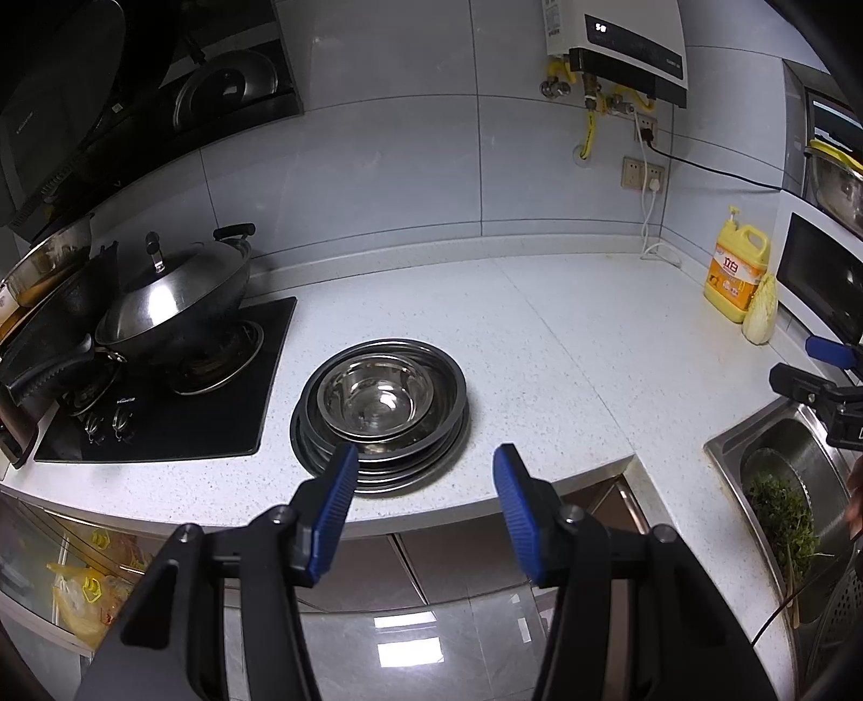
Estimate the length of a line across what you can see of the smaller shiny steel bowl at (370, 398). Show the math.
Real size: about 13.4 cm
Opposite edges: (319, 410), (432, 381)
Size in the image = sqrt((432 - 319)^2 + (410 - 381)^2) = 117 px
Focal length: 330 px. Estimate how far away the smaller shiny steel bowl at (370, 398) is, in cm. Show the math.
Depth = focal length * real size / size in the image = 330 * 13.4 / 117 = 37.8 cm
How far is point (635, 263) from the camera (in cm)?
75.1
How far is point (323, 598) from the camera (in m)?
0.616
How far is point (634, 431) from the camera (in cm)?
35.8
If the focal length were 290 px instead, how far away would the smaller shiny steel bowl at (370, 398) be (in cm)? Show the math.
Depth = focal length * real size / size in the image = 290 * 13.4 / 117 = 33.2 cm
